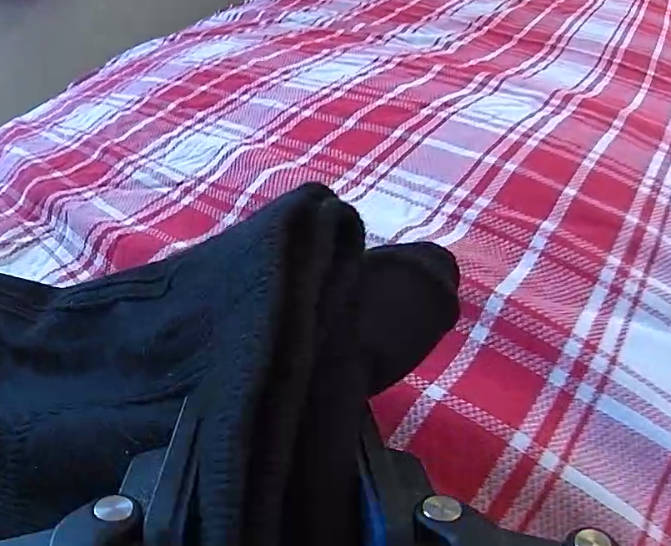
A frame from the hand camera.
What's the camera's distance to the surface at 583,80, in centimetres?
42.3 cm
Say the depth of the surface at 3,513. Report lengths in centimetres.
13.2 cm
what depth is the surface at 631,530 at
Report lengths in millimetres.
152 mm
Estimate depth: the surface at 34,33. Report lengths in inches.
42.3 in
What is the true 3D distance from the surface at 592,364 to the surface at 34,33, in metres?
1.415 m
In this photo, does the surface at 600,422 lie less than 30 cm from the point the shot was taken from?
yes
